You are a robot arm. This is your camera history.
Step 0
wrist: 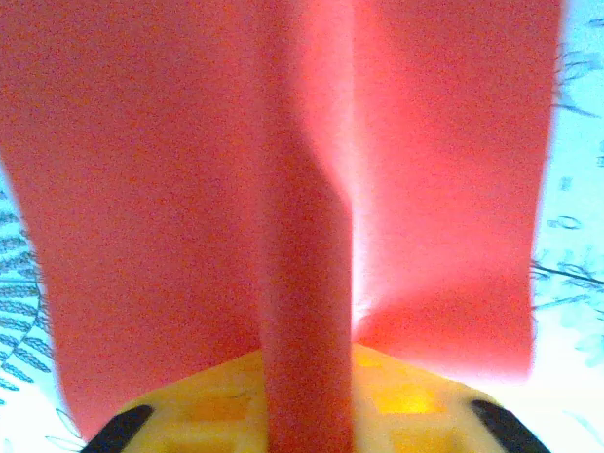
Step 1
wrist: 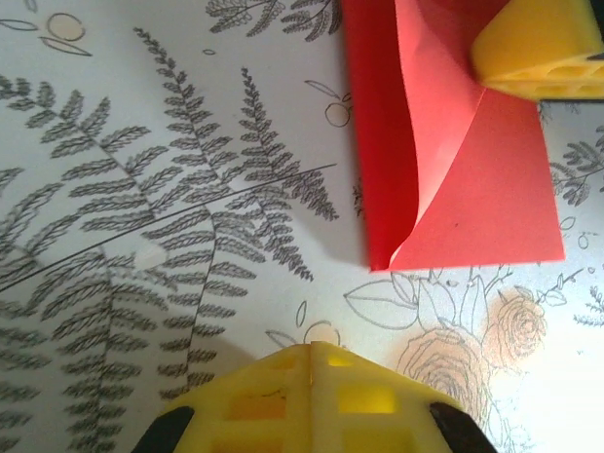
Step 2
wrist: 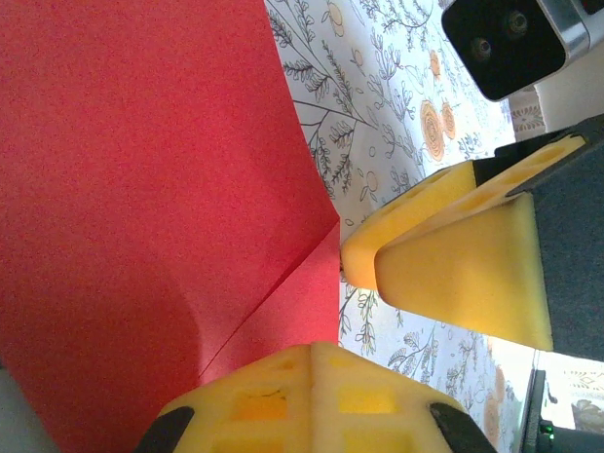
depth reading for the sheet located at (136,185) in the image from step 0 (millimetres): 91
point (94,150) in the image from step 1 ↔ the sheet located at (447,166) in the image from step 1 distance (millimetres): 107
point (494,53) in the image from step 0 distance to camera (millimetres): 84
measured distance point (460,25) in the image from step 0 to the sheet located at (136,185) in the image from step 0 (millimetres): 83
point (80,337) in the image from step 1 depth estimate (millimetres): 80
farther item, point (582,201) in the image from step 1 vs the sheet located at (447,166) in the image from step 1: point (582,201) in the image from step 1
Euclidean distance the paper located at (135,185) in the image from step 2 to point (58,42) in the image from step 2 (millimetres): 28
